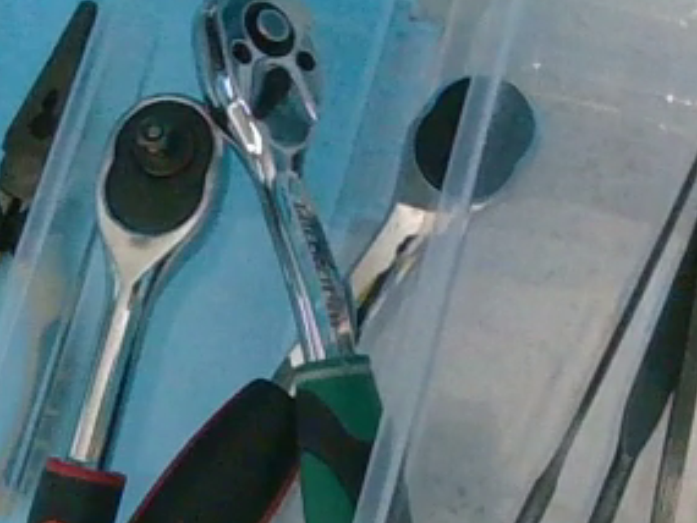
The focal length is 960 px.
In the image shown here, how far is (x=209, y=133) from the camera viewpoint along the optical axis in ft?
0.699

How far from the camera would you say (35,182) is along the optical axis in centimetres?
29.6

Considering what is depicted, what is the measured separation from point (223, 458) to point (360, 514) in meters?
0.032

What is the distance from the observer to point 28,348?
0.963ft

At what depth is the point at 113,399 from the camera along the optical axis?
0.207m

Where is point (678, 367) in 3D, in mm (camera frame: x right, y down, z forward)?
(61, 20, 174)

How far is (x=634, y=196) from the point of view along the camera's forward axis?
0.919 ft

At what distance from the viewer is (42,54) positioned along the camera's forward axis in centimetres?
31.3

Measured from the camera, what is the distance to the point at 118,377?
20.7 cm

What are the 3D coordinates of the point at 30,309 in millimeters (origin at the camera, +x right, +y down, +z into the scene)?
(-98, 15, 295)

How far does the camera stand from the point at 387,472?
185mm

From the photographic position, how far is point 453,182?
0.654 ft

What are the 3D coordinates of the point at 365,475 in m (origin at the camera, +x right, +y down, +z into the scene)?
(0.003, 0.042, 0.187)

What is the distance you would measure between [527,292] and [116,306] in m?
0.129
